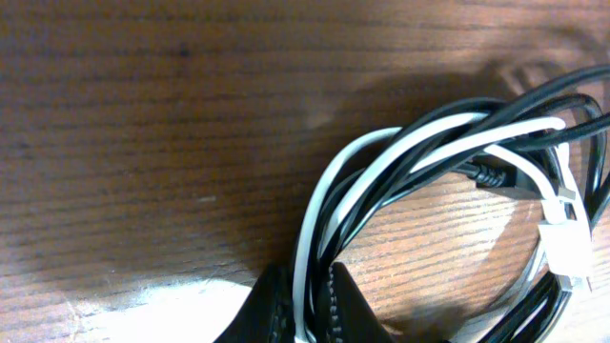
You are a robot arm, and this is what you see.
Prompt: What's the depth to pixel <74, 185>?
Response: 7.1 cm

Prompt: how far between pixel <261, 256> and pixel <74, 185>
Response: 5.1 cm

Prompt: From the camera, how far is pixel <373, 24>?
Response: 7.8 cm

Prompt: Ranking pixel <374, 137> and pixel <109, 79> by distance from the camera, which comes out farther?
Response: pixel <374, 137>

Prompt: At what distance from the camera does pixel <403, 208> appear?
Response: 10.5 cm

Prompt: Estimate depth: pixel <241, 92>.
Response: 7.5 cm

